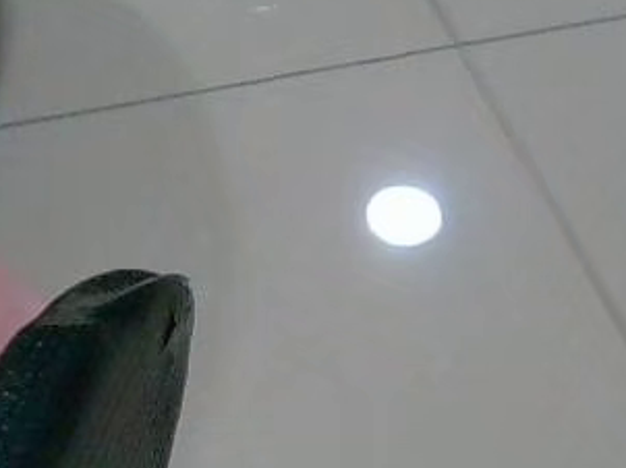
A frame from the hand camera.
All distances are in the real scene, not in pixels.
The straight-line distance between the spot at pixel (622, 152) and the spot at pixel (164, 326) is 81.2 cm.
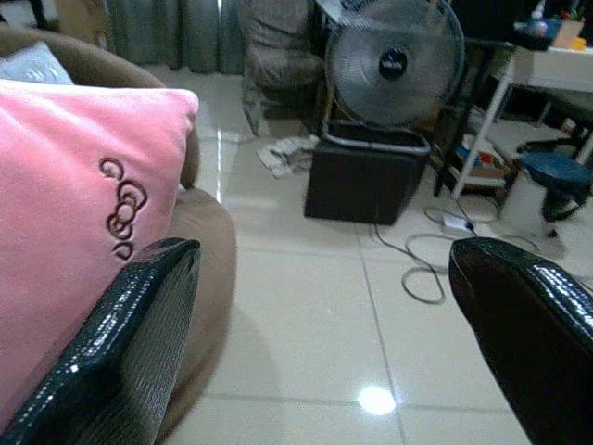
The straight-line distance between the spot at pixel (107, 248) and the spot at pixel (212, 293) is 50.9 cm.
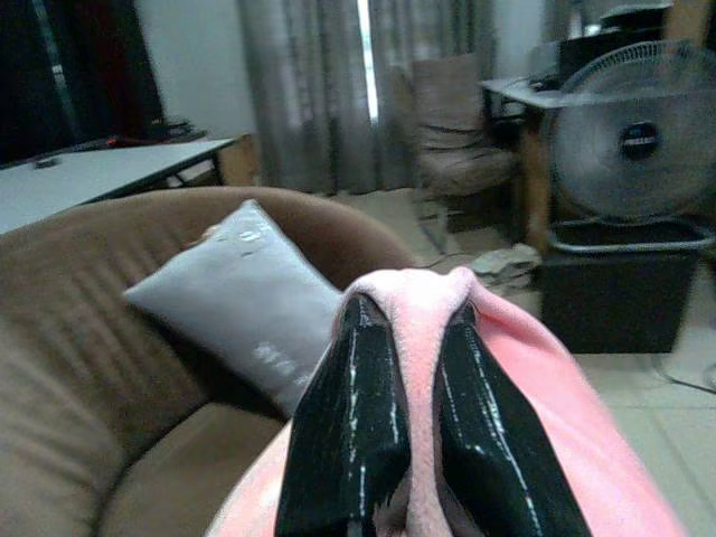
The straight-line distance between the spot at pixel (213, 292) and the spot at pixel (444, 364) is 68.0 cm.
